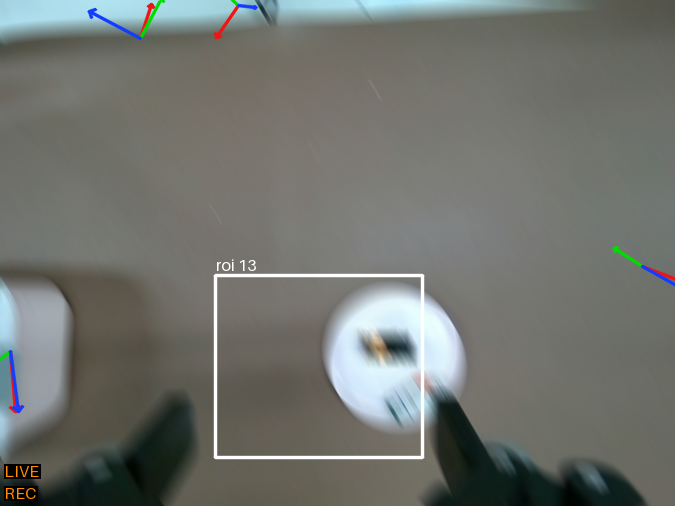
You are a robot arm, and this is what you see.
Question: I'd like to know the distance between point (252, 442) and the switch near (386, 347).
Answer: ~9.3in

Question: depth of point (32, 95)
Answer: ~24.0in

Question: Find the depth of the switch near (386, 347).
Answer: ~21.3in

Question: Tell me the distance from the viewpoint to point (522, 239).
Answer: ~23.0in

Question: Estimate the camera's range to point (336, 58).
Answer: ~23.8in

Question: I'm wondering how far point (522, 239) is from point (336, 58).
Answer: ~15.0in

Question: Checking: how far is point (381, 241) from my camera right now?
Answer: ~23.1in

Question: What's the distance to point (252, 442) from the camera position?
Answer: ~22.5in

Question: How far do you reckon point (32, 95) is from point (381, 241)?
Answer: ~22.4in

